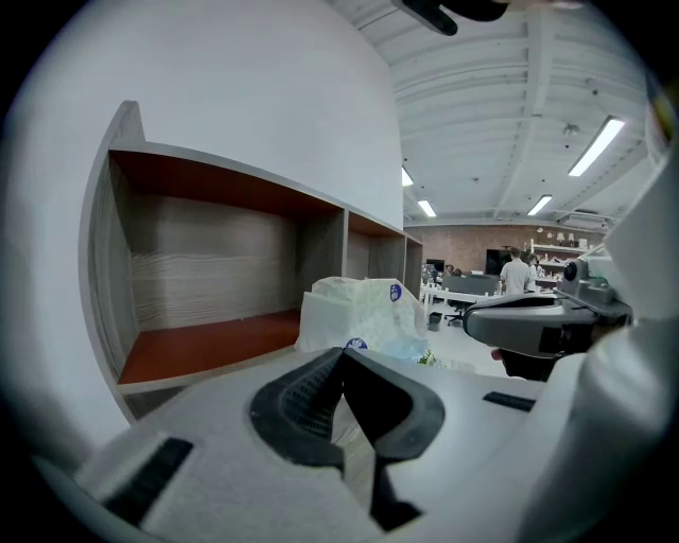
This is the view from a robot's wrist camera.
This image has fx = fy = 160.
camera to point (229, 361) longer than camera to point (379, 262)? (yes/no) No.
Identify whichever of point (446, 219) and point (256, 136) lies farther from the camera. Point (446, 219).
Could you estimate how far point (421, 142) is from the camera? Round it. 1.73 meters.
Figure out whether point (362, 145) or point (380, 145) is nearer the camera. Point (362, 145).
